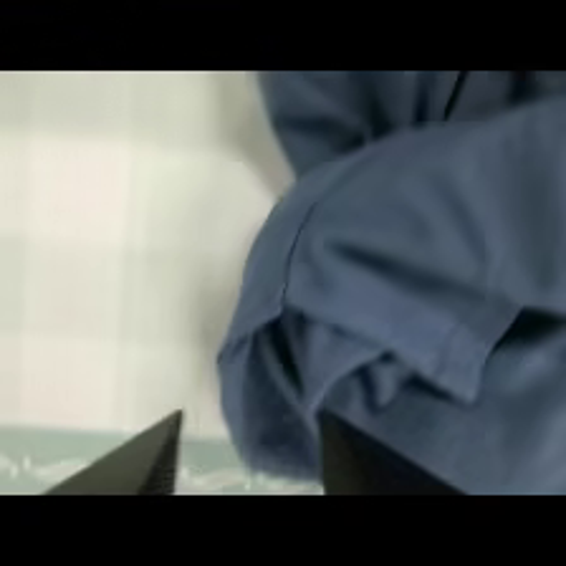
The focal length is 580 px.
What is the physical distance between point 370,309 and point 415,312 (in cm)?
1.6

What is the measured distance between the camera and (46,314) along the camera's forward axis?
25.9 cm

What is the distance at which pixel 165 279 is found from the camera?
0.261 meters

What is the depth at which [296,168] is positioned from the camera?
25.3 centimetres

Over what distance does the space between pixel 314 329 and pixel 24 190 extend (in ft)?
0.490

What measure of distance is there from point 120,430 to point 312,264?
14.7 cm

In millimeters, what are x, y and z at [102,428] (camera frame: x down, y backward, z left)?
(53, -271, 67)

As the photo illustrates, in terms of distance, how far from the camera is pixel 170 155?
250 mm

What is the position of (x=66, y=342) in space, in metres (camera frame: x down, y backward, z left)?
(0.013, -0.263, 0.081)

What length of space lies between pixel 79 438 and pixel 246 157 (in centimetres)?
15.0

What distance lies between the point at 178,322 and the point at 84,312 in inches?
1.65

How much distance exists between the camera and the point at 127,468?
143 millimetres

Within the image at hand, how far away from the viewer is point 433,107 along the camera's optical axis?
0.249 m

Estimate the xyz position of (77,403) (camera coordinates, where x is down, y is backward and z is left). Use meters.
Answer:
(0.041, -0.268, 0.078)

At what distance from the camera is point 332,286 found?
0.169 m

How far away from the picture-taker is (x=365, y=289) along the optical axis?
0.171 m

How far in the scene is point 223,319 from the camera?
26.7 cm

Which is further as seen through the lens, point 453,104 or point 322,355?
point 453,104

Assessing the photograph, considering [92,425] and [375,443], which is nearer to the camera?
[375,443]

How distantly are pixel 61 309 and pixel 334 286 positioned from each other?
0.141m

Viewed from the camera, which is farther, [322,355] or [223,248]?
[223,248]
